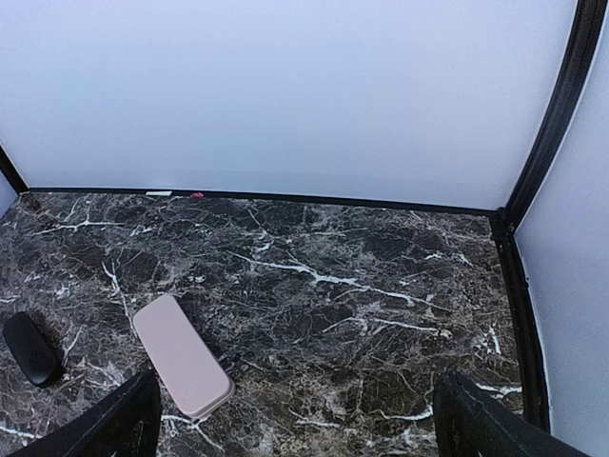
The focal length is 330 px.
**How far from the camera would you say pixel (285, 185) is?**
around 57 cm

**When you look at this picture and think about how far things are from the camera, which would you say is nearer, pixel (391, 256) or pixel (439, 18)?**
pixel (439, 18)

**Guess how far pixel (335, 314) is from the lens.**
around 41 cm

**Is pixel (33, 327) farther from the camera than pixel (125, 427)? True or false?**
true

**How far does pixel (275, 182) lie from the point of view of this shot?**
around 57 cm

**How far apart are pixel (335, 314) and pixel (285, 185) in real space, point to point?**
around 26 cm

